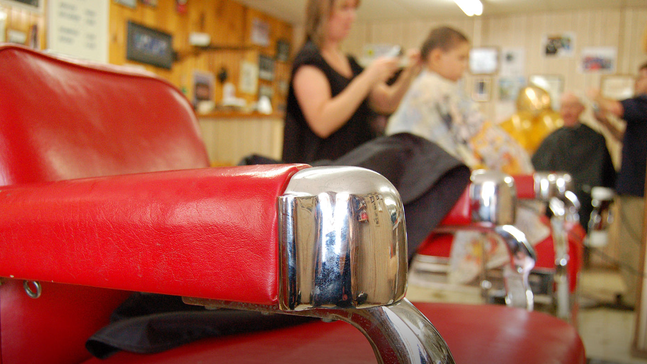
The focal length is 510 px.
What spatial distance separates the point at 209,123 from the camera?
3.32 m

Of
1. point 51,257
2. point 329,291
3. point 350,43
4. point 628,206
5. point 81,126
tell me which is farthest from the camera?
point 350,43

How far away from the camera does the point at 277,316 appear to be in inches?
28.1

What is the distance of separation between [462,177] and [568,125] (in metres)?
3.86

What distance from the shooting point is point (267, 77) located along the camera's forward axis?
639 cm

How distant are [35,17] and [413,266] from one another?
3.18 m

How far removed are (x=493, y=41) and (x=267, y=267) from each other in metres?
6.63

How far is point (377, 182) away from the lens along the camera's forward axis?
1.14 ft

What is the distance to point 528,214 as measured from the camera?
2.06m

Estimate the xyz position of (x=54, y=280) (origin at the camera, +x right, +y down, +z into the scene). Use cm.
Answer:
(-23, 8, 42)

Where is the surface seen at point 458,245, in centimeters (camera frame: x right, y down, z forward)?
(61, 29, 229)

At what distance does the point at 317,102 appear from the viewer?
1558 mm

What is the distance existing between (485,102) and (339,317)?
651 cm

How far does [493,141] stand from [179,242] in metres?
2.52

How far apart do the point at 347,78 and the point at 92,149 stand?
1.08m

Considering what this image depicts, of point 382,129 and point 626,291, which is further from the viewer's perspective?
point 626,291

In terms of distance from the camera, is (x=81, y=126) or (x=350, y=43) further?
(x=350, y=43)

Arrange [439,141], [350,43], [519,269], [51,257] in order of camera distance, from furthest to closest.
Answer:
[350,43] > [439,141] > [519,269] > [51,257]

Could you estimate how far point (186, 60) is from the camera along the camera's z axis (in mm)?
5170

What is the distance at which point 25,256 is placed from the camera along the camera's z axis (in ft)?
1.42

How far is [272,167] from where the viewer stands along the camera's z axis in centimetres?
36

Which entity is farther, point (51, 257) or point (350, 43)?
point (350, 43)

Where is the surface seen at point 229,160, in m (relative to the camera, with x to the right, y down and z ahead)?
(-0.60, -0.14, 3.22)
